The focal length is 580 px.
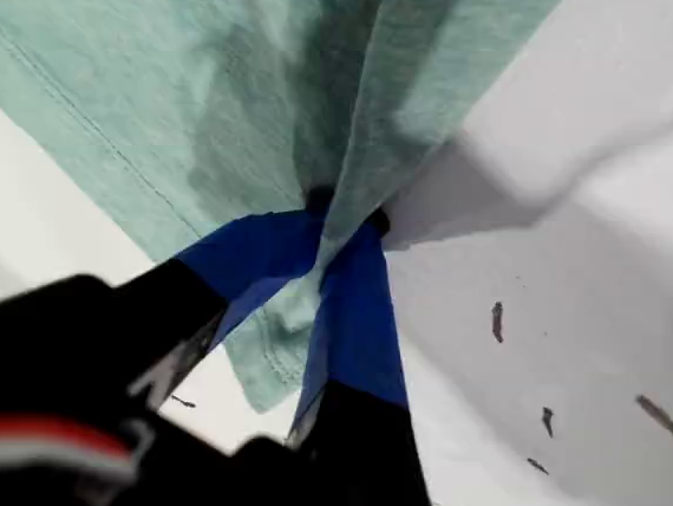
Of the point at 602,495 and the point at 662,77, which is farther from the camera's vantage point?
the point at 602,495

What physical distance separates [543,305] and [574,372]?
0.021 m

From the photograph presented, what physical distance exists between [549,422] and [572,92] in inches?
3.47

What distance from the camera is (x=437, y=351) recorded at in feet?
0.493

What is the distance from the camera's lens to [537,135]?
0.354 ft

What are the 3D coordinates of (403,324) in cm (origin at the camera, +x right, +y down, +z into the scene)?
(1.7, 1.8, 14.9)

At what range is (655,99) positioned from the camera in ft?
0.318

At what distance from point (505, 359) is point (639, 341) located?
0.030m

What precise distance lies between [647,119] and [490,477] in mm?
117

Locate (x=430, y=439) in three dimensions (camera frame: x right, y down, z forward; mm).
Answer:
(28, 56, 174)

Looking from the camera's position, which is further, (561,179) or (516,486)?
(516,486)

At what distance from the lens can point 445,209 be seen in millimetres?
125

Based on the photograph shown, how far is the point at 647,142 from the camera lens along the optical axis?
0.332 feet

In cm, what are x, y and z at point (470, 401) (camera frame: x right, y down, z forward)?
(3.6, 4.0, 15.7)

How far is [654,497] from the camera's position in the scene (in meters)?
0.153

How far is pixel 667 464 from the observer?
14.4 centimetres

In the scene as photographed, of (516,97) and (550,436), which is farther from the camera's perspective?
(550,436)

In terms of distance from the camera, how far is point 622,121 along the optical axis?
0.331 feet

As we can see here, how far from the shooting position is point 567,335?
0.131 m

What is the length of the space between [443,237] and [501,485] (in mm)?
91
